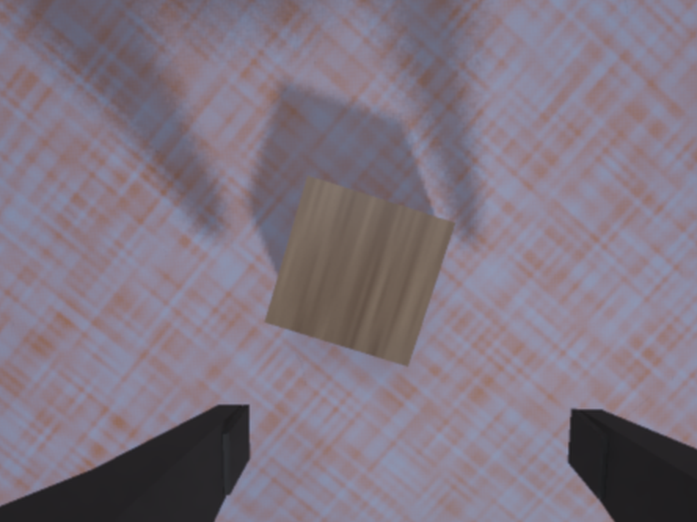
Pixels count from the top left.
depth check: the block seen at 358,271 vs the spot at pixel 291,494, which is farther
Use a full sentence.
Comparing the block seen at 358,271 with the spot at pixel 291,494, the object at greater depth is the spot at pixel 291,494.
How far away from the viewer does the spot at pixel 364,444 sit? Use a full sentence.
The spot at pixel 364,444 is at a depth of 21.0 cm.
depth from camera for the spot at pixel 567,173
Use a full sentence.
In this image, the depth of the spot at pixel 567,173 is roughly 20.1 cm.
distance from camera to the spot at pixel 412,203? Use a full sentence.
Looking through the camera, the spot at pixel 412,203 is about 20.5 cm away.
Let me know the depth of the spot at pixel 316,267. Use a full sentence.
From the lens, the spot at pixel 316,267 is about 16.2 cm away.
